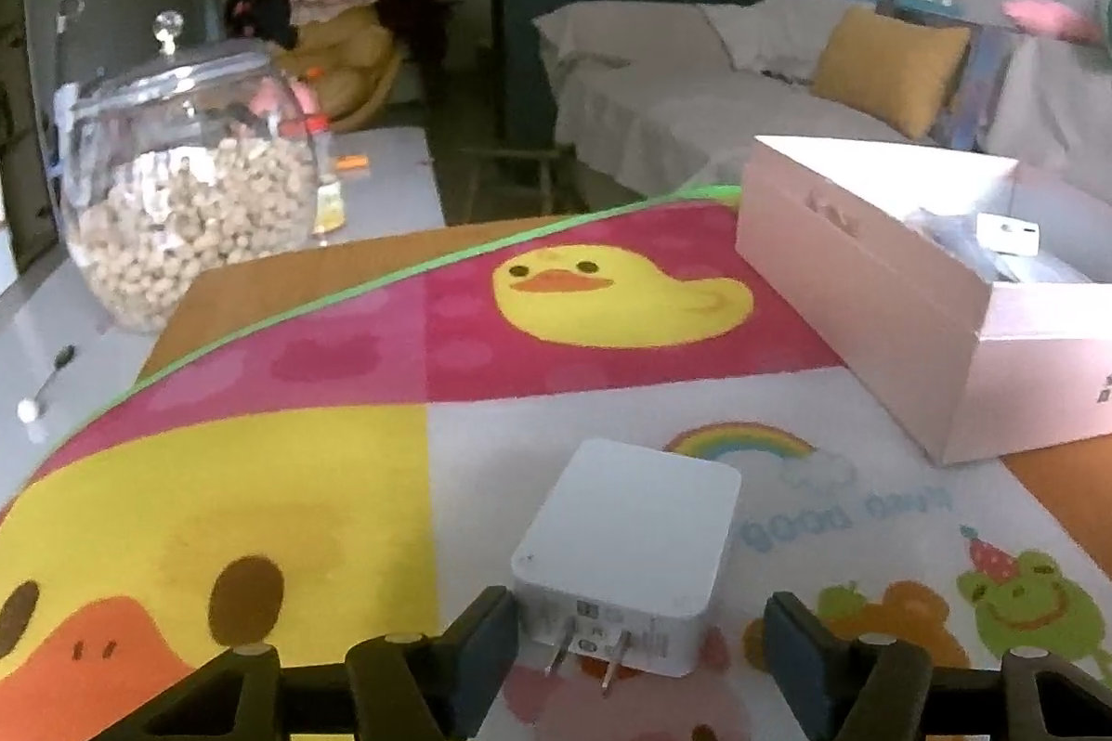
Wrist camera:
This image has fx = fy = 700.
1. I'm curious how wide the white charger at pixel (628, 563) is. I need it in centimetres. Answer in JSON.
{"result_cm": 4.5}
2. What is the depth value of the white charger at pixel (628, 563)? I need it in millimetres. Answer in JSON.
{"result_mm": 152}
